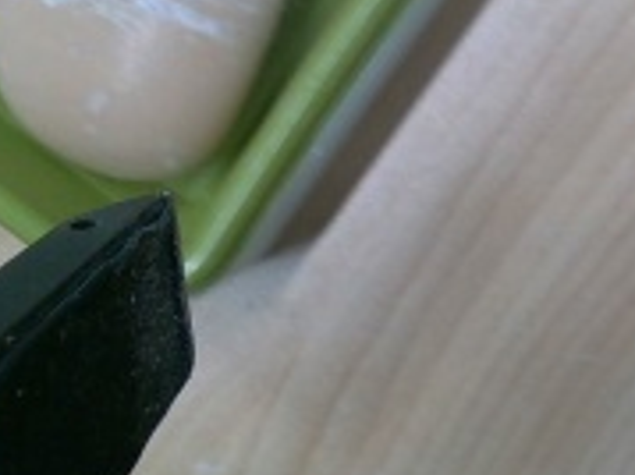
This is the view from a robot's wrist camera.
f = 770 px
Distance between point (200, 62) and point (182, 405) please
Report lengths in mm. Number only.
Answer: 92
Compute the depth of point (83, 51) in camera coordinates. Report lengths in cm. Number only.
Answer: 15.1
